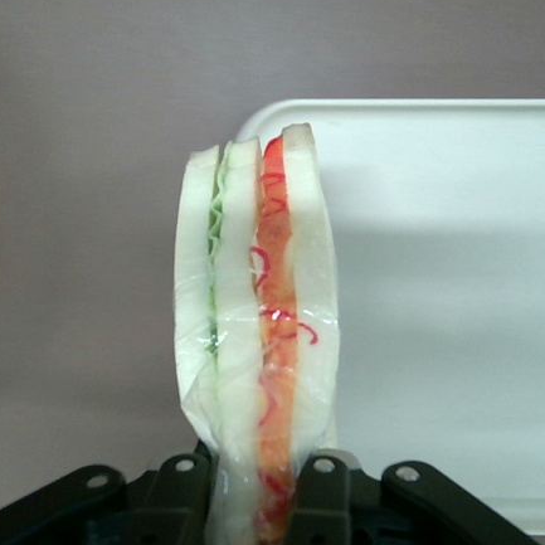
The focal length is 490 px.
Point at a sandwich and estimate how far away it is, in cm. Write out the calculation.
Pixel: (254, 327)
Endpoints: (175, 347), (338, 343)
Span in pixels = √((338 − 175)² + (347 − 343)²) = 163 px
Physical span ≈ 4.7 cm
Depth = focal length × physical span ÷ span in pixels = 490 × 4.7 ÷ 163 = 14.1 cm
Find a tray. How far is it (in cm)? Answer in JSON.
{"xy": [520, 290], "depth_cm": 28.1}
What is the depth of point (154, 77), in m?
0.262
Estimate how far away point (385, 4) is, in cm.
24.9
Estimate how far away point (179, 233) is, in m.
0.149
